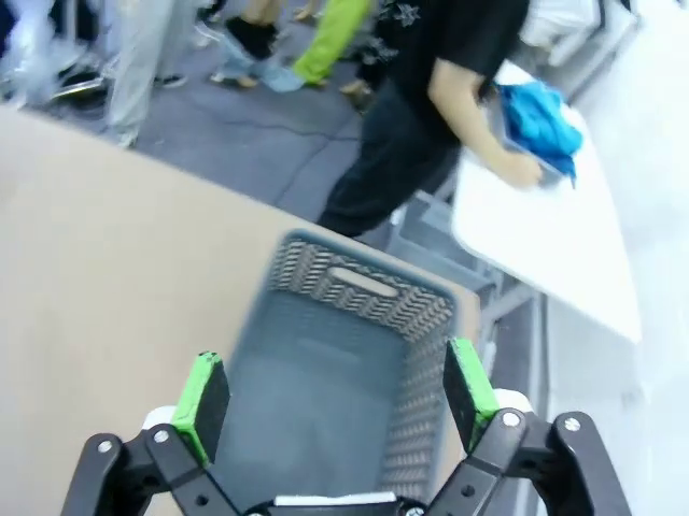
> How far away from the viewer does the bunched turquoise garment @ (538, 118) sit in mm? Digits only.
850
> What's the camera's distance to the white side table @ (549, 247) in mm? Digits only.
781
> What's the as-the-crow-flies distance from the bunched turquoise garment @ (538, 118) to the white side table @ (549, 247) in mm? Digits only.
340
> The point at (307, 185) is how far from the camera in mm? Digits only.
1814
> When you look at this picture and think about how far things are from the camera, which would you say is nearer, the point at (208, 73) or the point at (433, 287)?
point at (433, 287)
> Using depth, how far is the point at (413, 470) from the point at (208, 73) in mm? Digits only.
2331
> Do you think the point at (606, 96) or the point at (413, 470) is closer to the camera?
point at (413, 470)
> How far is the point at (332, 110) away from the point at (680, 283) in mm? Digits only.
2001
